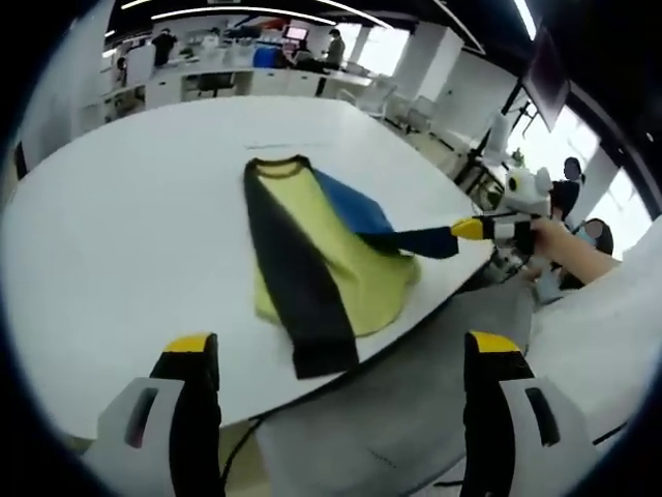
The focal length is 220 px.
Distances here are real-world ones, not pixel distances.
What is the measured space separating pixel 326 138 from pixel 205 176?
43.8cm

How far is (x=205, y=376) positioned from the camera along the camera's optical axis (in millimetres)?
62

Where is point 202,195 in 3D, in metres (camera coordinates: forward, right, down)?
(0.375, -0.280, -0.098)

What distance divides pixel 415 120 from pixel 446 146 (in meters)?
1.90

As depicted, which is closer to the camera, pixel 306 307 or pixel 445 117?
pixel 306 307

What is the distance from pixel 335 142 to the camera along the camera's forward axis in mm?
690

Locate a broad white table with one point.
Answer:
(124, 238)

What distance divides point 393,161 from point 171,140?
759 millimetres

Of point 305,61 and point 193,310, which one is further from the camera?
point 305,61

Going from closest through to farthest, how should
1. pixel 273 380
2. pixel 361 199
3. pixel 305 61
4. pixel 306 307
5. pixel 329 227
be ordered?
pixel 273 380 < pixel 306 307 < pixel 329 227 < pixel 361 199 < pixel 305 61

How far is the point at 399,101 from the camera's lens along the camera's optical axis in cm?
298.8

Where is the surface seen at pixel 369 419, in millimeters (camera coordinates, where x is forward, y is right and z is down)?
(218, 39, 231)

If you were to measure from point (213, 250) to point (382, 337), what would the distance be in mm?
297

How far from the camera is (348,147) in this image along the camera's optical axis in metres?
0.69

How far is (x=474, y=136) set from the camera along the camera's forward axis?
12.189 feet

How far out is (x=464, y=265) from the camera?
478 millimetres

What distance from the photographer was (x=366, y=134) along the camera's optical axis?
2.772 ft

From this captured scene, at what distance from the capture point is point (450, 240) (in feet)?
1.00
